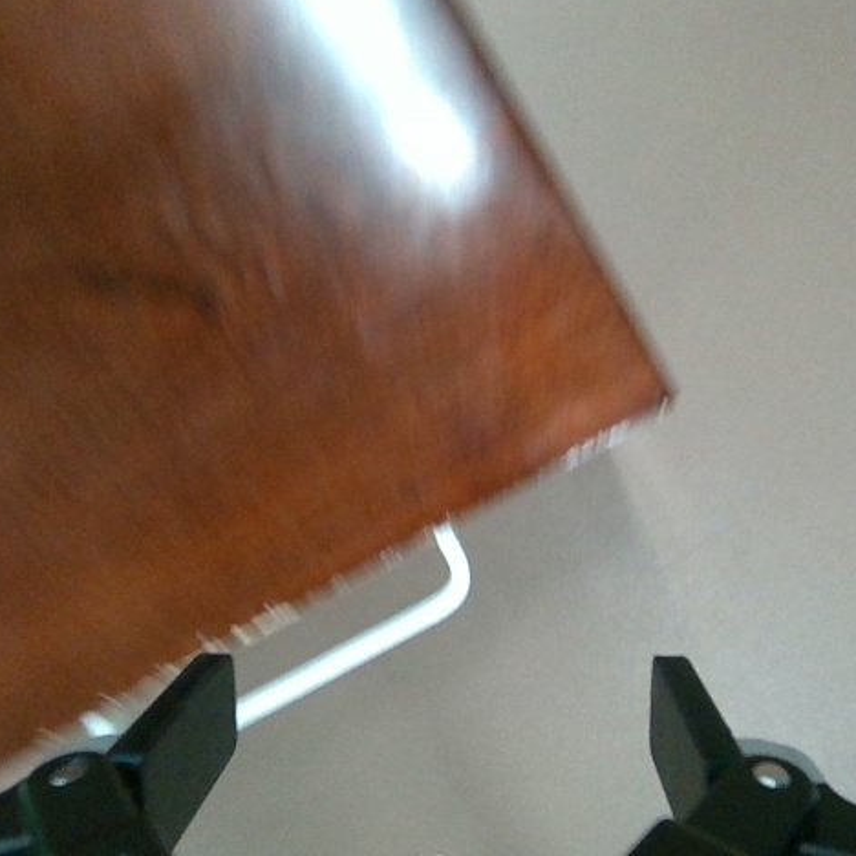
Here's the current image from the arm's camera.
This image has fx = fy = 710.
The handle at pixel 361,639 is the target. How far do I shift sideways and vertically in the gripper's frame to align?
Left by 0.067 m / down by 0.092 m.
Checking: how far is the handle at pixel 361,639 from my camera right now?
0.432 m.
